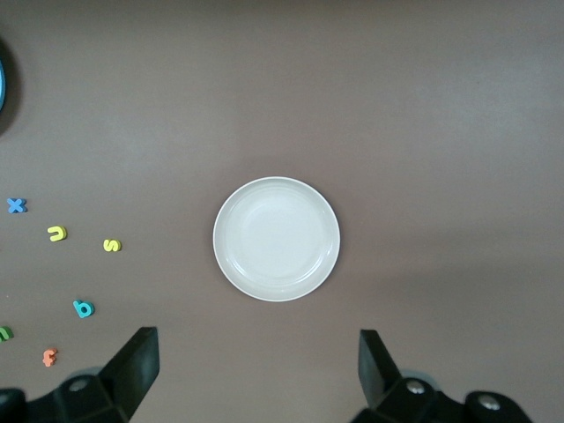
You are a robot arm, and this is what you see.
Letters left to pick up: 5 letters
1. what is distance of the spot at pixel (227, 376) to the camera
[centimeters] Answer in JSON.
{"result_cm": 58.7}
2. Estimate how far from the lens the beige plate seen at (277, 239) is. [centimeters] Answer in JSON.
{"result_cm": 55.2}
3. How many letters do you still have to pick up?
I still have 5 letters to pick up.
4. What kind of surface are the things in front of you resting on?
They are resting on a plain, smooth, grey-brown surface.
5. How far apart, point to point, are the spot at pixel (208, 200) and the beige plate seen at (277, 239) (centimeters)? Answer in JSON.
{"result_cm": 12.8}
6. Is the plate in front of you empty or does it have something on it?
It is empty.
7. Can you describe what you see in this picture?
A round white plate sits on a plain grey-brown surface, with several small colourful letter-like pieces to its left and two dark gripper fingers at the bottom edge.
